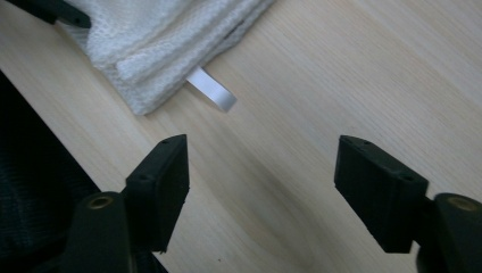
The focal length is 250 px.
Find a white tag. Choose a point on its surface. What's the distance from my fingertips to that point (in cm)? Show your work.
Where the fingertips would meet: pixel (260, 150), depth ≈ 11.2 cm
White tag: pixel (213, 93), depth ≈ 14.5 cm
Forward = object depth - fingertip depth = 14.5 - 11.2 = 3.3 cm
Right of the fingertips ≈ -2.5 cm
Down from the fingertips ≈ -3.1 cm
Distance = sqrt(forward^2 + right^2 + down^2) = sqrt(3.3^2 + (-2.5)^2 + (-3.1)^2) = 5.2 cm
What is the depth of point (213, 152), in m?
0.144
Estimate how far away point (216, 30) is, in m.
0.138
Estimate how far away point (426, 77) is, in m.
0.140
